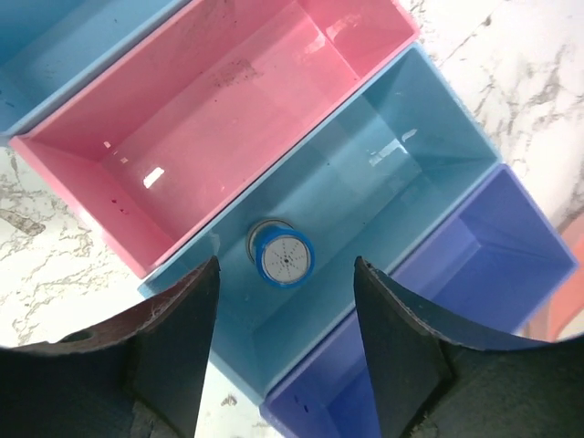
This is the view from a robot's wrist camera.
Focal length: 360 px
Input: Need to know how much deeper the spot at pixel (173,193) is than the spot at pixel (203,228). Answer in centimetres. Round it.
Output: 6 cm
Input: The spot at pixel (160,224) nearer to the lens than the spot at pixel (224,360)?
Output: No
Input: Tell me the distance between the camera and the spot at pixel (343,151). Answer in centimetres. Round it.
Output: 23 cm
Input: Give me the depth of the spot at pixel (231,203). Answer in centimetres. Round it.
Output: 15 cm
